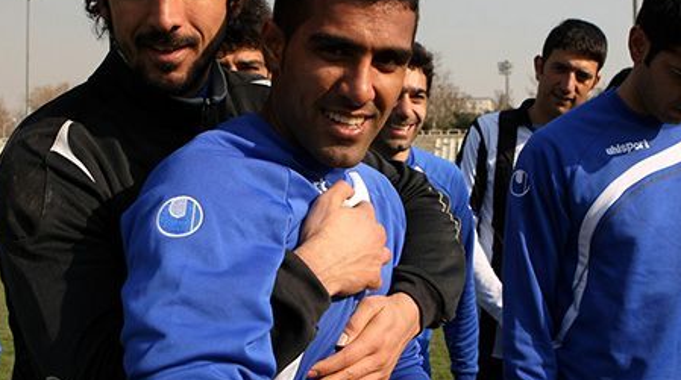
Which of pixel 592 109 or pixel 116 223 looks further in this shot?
pixel 592 109

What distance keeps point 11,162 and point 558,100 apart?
4.75m

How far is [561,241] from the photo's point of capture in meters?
3.70

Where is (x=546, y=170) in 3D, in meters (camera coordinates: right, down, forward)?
(0.73, -0.07, 3.74)

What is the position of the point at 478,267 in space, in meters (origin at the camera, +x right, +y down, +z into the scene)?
(0.75, 0.42, 5.77)

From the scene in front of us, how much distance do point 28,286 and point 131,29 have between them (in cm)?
67

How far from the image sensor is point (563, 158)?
12.2 feet

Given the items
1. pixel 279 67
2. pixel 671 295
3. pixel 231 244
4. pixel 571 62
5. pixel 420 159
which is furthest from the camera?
pixel 571 62

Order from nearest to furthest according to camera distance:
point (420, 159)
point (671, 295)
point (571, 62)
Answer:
point (671, 295)
point (420, 159)
point (571, 62)

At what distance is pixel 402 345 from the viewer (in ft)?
7.20

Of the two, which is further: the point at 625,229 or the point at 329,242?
the point at 625,229

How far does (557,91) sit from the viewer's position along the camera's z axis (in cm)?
637

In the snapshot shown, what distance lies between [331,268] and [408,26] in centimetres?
56

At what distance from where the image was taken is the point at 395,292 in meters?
2.32

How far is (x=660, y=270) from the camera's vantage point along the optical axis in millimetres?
3548

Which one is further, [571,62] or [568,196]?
[571,62]

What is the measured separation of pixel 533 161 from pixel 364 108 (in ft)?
5.83

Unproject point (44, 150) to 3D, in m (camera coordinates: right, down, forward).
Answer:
(-0.58, -0.08, 2.05)

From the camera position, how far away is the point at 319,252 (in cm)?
200

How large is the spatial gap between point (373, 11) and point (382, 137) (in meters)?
3.08

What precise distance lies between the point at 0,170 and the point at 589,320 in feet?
7.29

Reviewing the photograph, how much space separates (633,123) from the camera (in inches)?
150

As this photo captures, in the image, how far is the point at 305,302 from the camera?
1.92 m
